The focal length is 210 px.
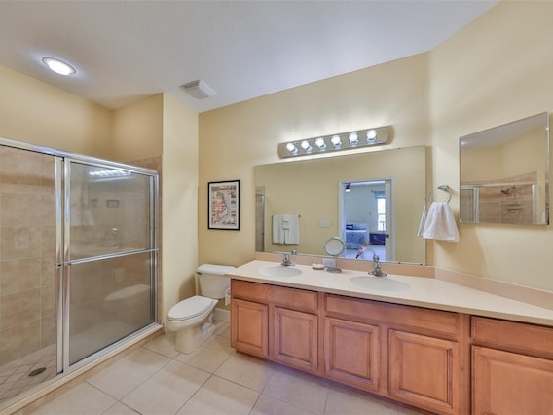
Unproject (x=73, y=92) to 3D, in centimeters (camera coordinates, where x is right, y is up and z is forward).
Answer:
(-214, 121, 214)

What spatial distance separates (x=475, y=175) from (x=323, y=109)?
1.33 meters

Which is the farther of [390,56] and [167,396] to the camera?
[390,56]

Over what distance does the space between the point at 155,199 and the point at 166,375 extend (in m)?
1.63

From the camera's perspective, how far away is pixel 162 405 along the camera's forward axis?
4.56 feet

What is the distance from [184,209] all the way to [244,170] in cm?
88

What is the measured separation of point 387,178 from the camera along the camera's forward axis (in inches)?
71.4

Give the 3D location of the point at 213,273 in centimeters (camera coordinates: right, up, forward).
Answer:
(-71, -73, 230)

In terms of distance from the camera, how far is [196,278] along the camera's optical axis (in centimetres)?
259

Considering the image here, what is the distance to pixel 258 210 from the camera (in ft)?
7.62

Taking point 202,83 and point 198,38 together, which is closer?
point 198,38

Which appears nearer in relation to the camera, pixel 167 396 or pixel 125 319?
pixel 167 396

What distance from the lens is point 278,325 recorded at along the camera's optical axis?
1660 mm

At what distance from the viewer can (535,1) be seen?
1.17 m

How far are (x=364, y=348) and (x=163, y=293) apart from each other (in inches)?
77.8

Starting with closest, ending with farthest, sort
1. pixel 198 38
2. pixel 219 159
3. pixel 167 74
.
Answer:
pixel 198 38, pixel 167 74, pixel 219 159

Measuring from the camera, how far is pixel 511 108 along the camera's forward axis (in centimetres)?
128

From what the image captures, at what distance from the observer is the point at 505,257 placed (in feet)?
4.28

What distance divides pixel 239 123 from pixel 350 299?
2.13 metres

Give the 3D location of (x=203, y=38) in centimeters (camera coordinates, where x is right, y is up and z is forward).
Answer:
(-54, 126, 153)

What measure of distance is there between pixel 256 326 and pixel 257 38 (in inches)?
89.5

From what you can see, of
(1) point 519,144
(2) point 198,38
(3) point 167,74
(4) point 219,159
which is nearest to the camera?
(1) point 519,144

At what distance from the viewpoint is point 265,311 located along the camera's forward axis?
5.57 feet
